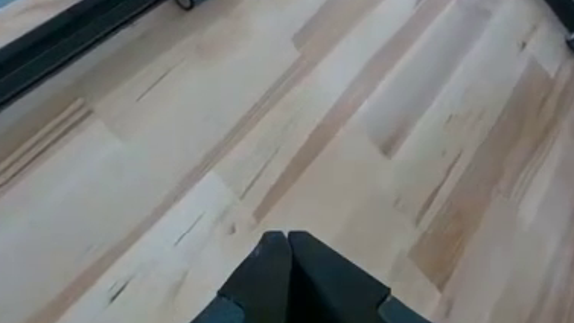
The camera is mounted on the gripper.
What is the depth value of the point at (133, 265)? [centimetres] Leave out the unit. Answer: 25.1
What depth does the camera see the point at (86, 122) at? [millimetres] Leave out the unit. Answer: 260
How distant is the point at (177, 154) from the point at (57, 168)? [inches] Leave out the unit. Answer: 2.6
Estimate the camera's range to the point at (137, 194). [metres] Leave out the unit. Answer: 0.264
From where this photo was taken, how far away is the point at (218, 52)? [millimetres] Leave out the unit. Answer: 319
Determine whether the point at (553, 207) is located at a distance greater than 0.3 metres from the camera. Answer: Yep.
